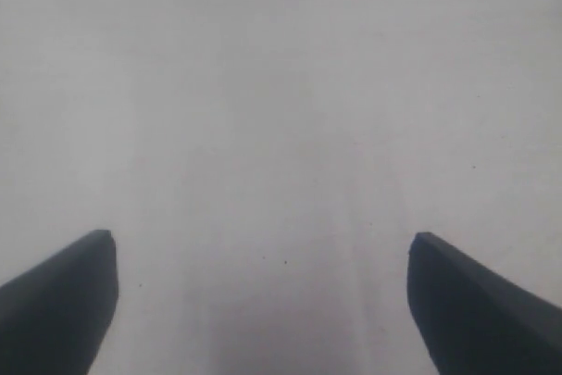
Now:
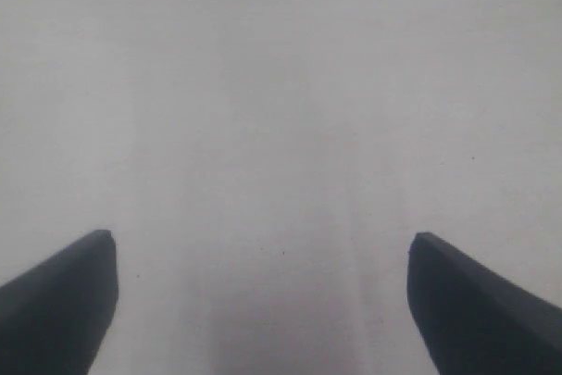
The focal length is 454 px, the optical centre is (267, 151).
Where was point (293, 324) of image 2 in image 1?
[293, 330]
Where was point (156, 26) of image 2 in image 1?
[156, 33]
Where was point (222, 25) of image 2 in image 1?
[222, 32]
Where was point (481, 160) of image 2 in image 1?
[481, 165]
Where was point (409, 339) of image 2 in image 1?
[410, 344]
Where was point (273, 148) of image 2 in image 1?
[273, 154]
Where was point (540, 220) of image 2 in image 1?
[539, 225]
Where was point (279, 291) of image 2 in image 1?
[279, 296]
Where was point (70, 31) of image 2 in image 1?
[72, 38]
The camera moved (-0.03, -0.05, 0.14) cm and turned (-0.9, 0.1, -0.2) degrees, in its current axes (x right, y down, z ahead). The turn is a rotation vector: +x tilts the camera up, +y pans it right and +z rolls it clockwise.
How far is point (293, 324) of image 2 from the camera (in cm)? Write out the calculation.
Same point in image 1: (293, 330)
Lens distortion: small
Without the rotation = (293, 330) rotated by (0.9, -0.1, 0.2) degrees = (291, 322)
Disparity in x = 291 - 293 = -2 px, too small to triangulate
Estimated depth ≈ 23.0 cm
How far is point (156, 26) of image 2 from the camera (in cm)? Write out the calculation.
Same point in image 1: (156, 33)
Lens distortion: small
Without the rotation = (156, 33) rotated by (0.9, -0.1, 0.2) degrees = (155, 25)
Disparity in x = 155 - 156 = -1 px, too small to triangulate
Estimated depth ≈ 28.5 cm
